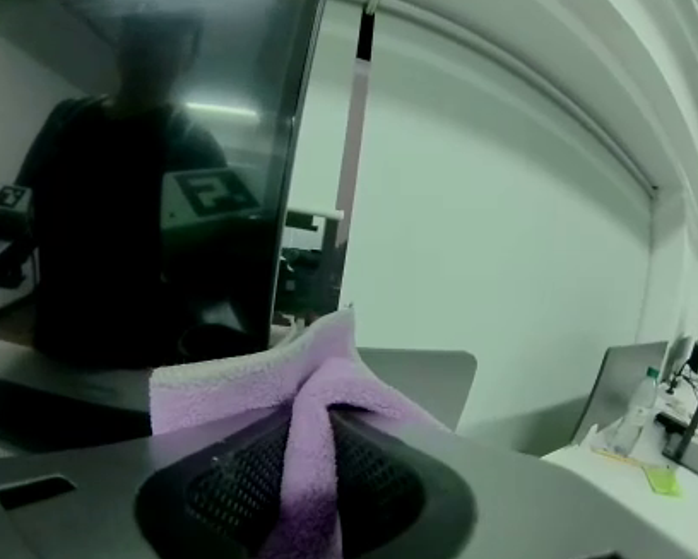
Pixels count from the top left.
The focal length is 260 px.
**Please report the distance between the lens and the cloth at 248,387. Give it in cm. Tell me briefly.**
About 9.7 centimetres.

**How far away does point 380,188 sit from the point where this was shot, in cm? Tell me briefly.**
Estimated at 54.1 centimetres.

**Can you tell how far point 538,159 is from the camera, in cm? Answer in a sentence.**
Its depth is about 67.4 centimetres.

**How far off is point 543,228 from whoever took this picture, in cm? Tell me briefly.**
69.7 centimetres or so.

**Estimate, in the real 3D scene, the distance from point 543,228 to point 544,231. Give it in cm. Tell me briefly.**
Somewhere around 1.3 centimetres.

